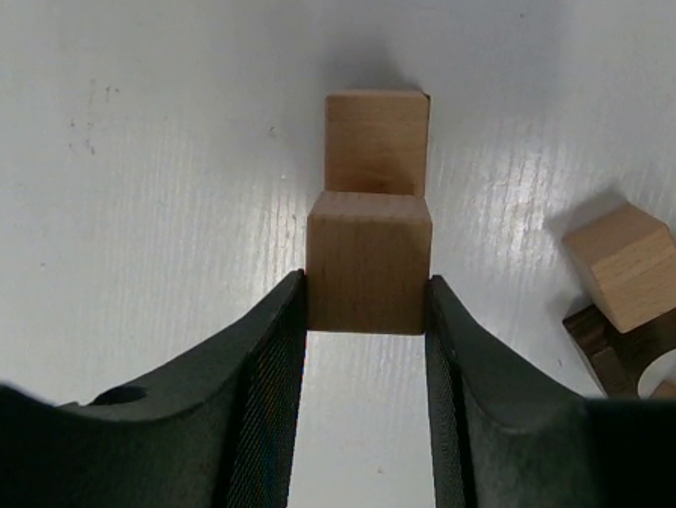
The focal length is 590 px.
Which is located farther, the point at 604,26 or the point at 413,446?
the point at 413,446

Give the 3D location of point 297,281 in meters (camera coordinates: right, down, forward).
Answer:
(-0.009, 0.006, 0.139)

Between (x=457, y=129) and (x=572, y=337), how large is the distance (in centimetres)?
9.1

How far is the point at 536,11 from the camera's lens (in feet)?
0.638

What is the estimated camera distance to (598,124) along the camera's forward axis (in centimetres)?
20.6

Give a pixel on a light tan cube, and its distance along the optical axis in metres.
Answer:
[369,259], 0.146 metres

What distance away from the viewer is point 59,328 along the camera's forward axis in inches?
9.58

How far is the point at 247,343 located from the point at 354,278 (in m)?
0.053

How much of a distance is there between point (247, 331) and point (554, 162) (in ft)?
0.491

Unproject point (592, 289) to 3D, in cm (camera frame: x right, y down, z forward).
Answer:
(9.4, 1.3, 21.2)

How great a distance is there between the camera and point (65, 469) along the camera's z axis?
0.047m

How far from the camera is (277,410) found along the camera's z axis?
107 mm

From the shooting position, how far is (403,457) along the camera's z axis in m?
0.255

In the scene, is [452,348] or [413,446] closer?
[452,348]

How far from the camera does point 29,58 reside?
0.689 feet

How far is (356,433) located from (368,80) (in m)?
0.143

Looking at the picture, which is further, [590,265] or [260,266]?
[260,266]

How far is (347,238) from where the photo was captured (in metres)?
0.145
